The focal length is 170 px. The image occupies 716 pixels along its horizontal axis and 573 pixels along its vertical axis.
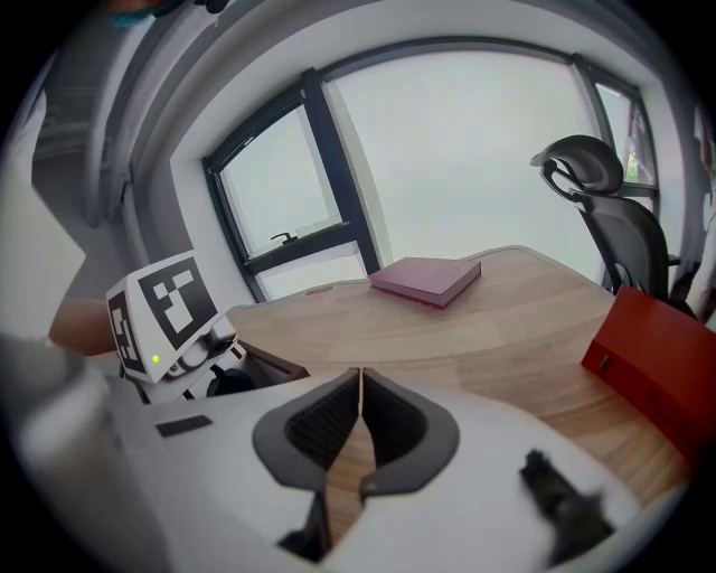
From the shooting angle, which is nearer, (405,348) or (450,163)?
(405,348)

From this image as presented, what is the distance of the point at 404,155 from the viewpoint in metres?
0.68

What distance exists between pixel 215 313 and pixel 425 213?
89.5cm

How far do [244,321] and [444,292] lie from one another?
0.67 meters

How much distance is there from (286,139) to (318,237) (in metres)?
0.61

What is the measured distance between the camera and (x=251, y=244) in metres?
1.09

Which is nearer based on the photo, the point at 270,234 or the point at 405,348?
the point at 405,348

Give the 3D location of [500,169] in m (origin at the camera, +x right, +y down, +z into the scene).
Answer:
(0.695, -0.579, 0.592)

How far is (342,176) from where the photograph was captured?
2.294ft

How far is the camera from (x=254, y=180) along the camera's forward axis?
2.872 feet

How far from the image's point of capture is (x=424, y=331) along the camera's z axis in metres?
0.25

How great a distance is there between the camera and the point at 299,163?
0.79 metres

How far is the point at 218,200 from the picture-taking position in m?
0.90

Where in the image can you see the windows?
(448, 134)

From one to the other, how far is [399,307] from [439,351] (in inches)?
5.57

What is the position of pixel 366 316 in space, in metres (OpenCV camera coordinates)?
(0.012, 0.062, 0.342)

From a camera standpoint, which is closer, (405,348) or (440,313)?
(405,348)

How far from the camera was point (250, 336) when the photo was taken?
1.425 feet
